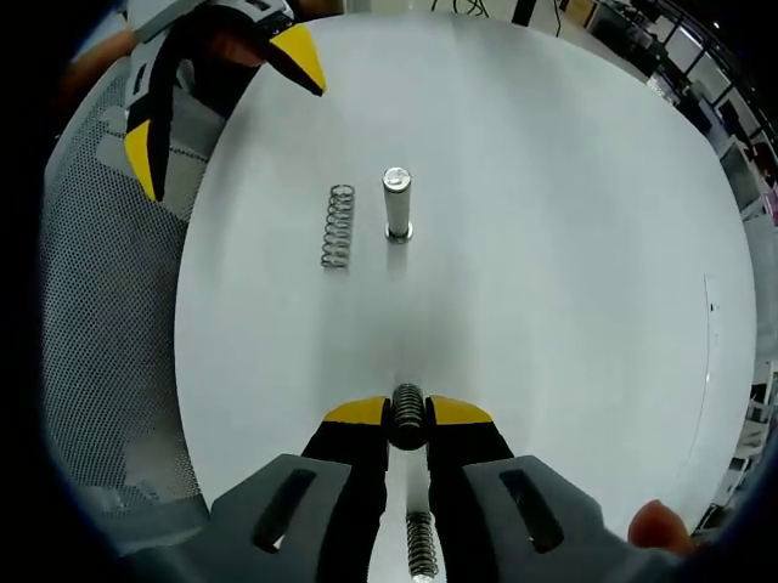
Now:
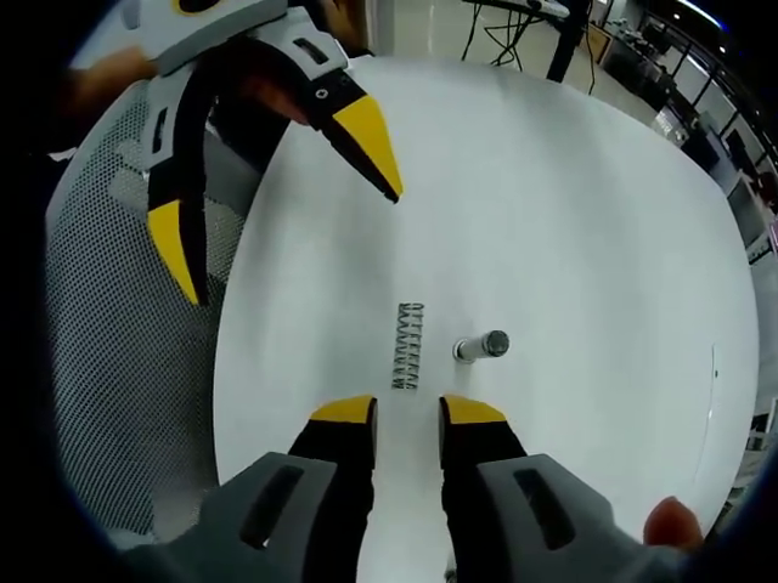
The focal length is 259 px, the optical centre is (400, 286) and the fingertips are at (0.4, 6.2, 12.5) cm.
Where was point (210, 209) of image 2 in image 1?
[178, 157]
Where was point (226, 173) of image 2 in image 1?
[194, 123]
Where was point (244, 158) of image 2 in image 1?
[210, 107]
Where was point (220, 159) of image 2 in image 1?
[189, 112]
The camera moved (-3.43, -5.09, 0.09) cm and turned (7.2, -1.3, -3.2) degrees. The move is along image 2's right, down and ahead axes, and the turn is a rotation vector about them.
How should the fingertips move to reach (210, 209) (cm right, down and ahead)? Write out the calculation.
In image 1: (178, 157)
Lens distortion: too large to triangulate
Depth by eye: about 18.4 cm
Right of the camera: about -17.5 cm
Down from the camera: about -7.2 cm
Offset = (right, down, depth) - fingertips = (-17.5, -7.2, 18.4) - (0.4, 6.2, 12.5) = (-17.9, -13.4, 5.9) cm
Between the fingers? no
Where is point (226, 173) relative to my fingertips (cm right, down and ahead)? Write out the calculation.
In image 1: (194, 123)
Lens distortion: too large to triangulate
Depth by eye: about 18.4 cm
Right of the camera: about -16.2 cm
Down from the camera: about -10.6 cm
Offset = (right, down, depth) - fingertips = (-16.2, -10.6, 18.4) - (0.4, 6.2, 12.5) = (-16.6, -16.8, 5.9) cm
Between the fingers? no
